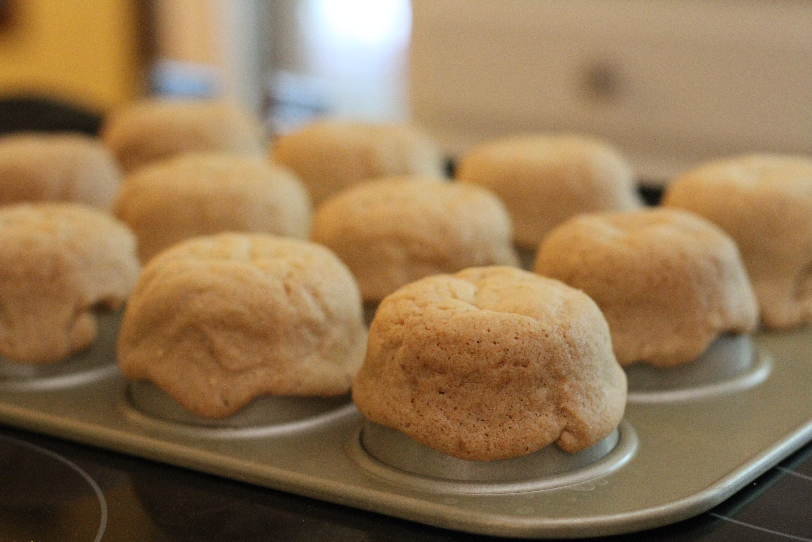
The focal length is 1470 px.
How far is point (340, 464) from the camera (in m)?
0.392
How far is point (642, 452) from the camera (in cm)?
39.5
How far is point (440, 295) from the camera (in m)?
0.395
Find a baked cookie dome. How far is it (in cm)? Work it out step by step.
Location: (491, 366)
Opposite edges: (367, 357), (625, 376)
Span in the image = √((625 − 367)² + (376 − 357)²) = 259 px
Actual span ≈ 6.6 cm
Depth = focal length × actual span / span in the image = 1470 × 6.6 / 259 = 37.5 cm
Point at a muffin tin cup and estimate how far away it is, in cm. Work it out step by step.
Location: (491, 474)
Opposite edges: (350, 454), (623, 464)
Span in the image = √((623 − 350)² + (464 − 454)²) = 273 px
Actual span ≈ 7.1 cm
Depth = focal length × actual span / span in the image = 1470 × 7.1 / 273 = 38.2 cm
